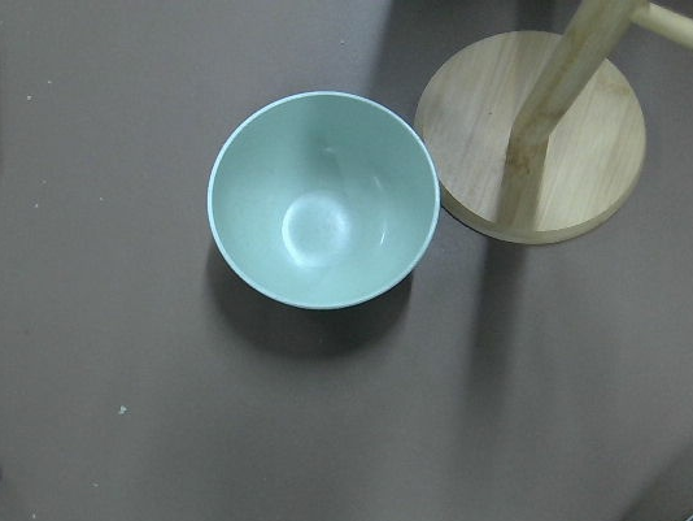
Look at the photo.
Edge to edge, the green bowl spans 13.2 centimetres.
